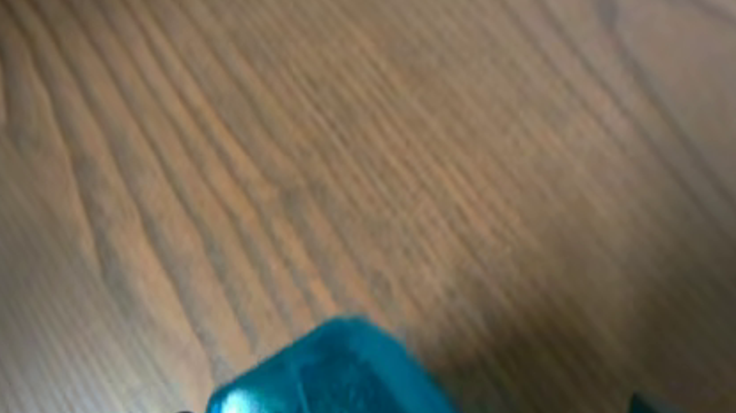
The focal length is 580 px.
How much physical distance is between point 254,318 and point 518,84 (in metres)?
0.14

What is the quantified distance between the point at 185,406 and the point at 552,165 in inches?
6.45

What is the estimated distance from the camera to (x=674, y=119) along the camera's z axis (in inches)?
9.34

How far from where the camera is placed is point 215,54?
9.82 inches

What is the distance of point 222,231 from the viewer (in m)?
0.22

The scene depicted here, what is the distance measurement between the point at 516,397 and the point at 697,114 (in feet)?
0.47

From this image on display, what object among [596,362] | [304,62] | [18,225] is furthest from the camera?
[304,62]

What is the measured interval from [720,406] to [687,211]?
7.5 cm

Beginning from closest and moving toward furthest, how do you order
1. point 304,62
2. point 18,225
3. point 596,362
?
point 596,362, point 18,225, point 304,62

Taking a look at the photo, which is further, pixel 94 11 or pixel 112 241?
pixel 94 11

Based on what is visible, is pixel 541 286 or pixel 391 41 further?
pixel 391 41

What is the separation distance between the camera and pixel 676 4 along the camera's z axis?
0.26 m

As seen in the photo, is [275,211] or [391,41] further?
[391,41]

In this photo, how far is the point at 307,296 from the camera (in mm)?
209

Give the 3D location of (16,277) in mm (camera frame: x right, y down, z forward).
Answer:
(-126, 26, 212)

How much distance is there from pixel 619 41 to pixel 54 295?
0.25m

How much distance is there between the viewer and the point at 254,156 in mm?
231

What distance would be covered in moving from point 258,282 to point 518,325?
9.6 cm

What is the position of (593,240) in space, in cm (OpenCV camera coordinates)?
(8.7, 1.3, 21.7)

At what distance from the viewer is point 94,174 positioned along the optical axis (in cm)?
22.8

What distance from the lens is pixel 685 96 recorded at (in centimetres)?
24.2

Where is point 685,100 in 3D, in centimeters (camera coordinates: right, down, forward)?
(13.6, -4.6, 24.1)

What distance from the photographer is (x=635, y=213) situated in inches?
8.69
